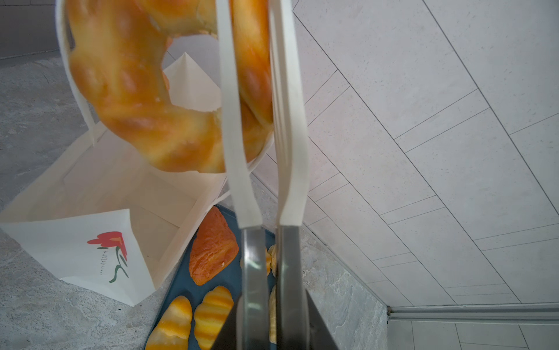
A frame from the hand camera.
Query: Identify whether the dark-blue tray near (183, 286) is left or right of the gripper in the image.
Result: From what I can see, left.
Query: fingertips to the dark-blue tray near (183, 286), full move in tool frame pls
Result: It's 0.154 m to the left, 0.223 m down and 0.187 m forward.
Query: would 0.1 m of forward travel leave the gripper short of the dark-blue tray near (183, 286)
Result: Yep.
